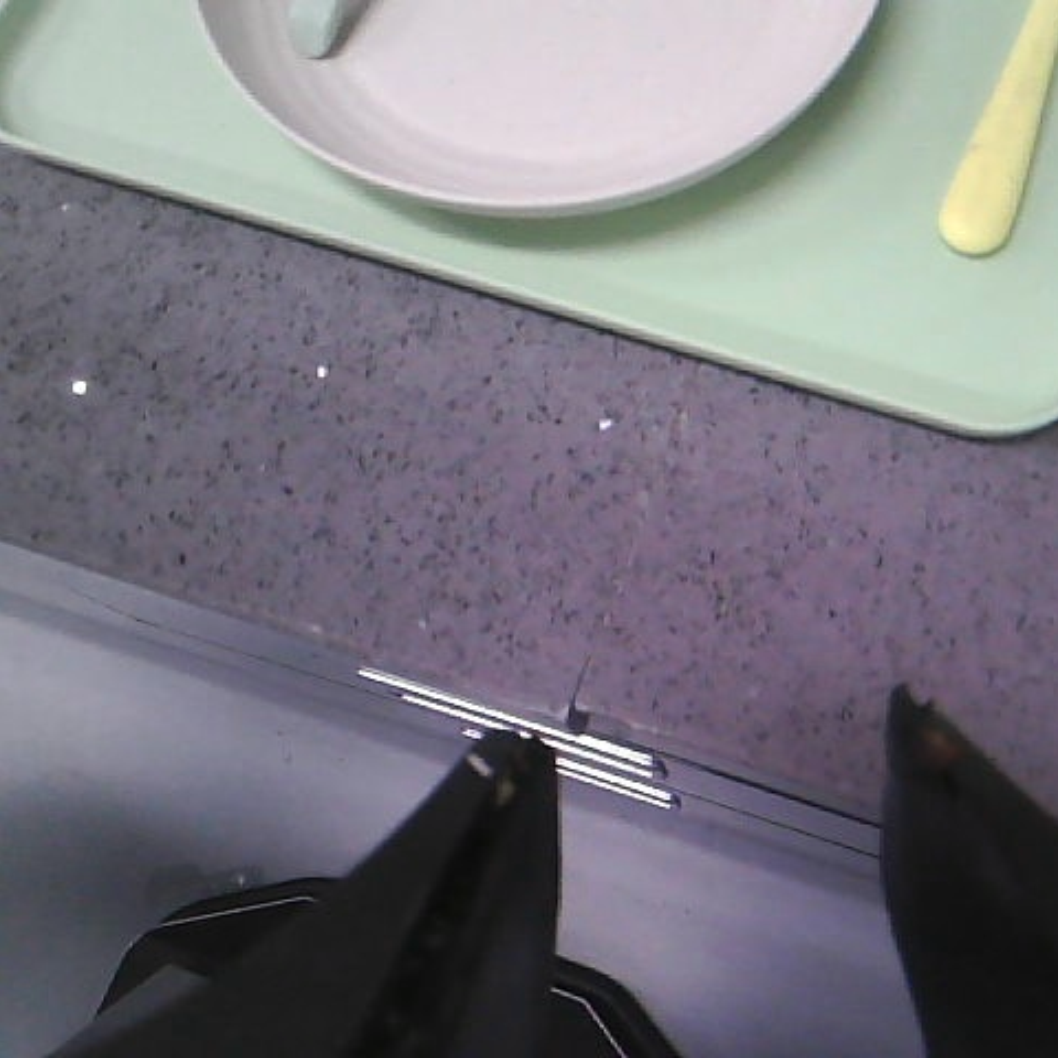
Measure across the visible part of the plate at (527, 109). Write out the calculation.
Real size ~ 16.1 cm
Opposite edges: (258, 108), (803, 108)
Apparent size = 803 - 258 = 545 px
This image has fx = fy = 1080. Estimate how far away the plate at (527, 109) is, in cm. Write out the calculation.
Depth = focal length * real size / apparent size = 1080 * 16.1 / 545 = 31.9 cm
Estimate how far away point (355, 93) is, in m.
0.35
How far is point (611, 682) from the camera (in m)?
0.30
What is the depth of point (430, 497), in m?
0.32
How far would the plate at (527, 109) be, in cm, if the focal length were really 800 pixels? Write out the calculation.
Depth = focal length * real size / apparent size = 800 * 16.1 / 545 = 23.6 cm
